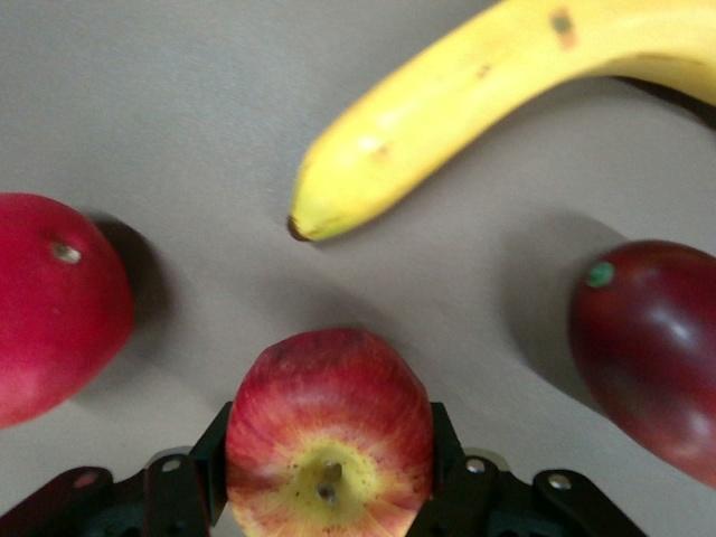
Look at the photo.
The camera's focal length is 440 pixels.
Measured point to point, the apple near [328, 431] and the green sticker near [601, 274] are 10.0 centimeters apart.
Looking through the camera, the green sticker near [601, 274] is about 14.1 centimeters away.
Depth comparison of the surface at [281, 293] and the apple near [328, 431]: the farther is the surface at [281, 293].
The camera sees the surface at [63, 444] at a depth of 19.3 centimeters.
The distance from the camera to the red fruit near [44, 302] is 12.7 centimeters.
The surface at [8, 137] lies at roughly 18.0 centimeters from the camera.
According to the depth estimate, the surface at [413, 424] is 12.2 centimeters from the camera.
